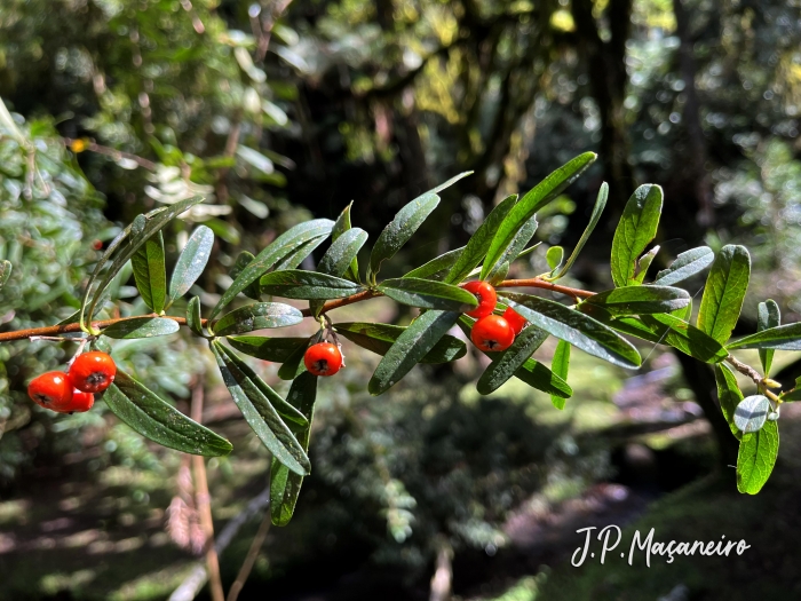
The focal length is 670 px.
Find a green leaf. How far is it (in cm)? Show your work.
Location: (280, 472)
Edges: (278, 524), (308, 372)
Apparent size = √((308 - 278)² + (524 - 372)²) = 155 px
True size ≈ 3.0 cm
Distance from the camera = focal length × true size / apparent size = 670 × 3.0 / 155 = 13.0 cm
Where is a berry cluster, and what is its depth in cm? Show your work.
Location: (73, 384)
Edges: (33, 401), (116, 365)
Apparent size = √((116 - 33)² + (401 - 365)²) = 90 px
True size ≈ 1.7 cm
Distance from the camera = focal length × true size / apparent size = 670 × 1.7 / 90 = 12.7 cm
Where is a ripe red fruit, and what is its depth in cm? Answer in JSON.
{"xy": [93, 372], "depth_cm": 12.4}
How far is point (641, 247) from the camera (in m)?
0.134
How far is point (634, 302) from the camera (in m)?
0.122
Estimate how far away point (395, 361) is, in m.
0.121
